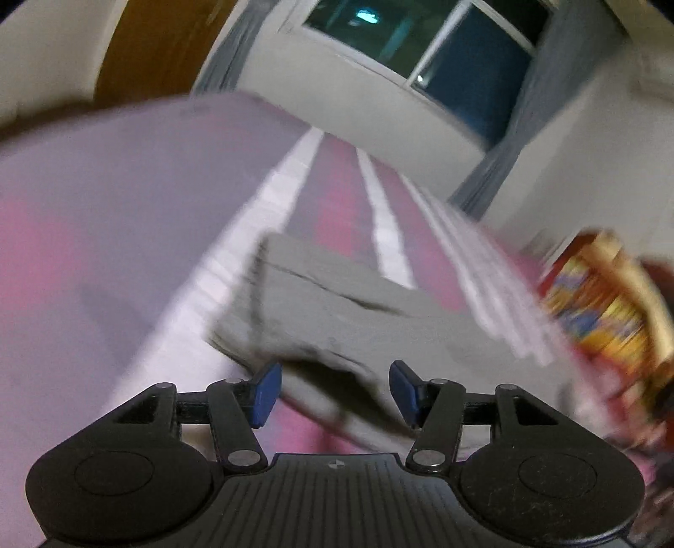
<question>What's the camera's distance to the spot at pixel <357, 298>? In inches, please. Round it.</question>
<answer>12 inches</answer>
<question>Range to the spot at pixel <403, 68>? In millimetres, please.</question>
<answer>1673 millimetres</answer>
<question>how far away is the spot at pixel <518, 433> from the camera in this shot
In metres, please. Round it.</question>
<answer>0.06 metres</answer>
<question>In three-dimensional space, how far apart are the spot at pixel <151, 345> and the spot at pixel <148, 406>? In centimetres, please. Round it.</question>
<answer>10 centimetres</answer>
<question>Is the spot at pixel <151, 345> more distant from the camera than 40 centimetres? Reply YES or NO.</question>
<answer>NO</answer>
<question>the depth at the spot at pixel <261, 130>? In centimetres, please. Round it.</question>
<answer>68 centimetres</answer>
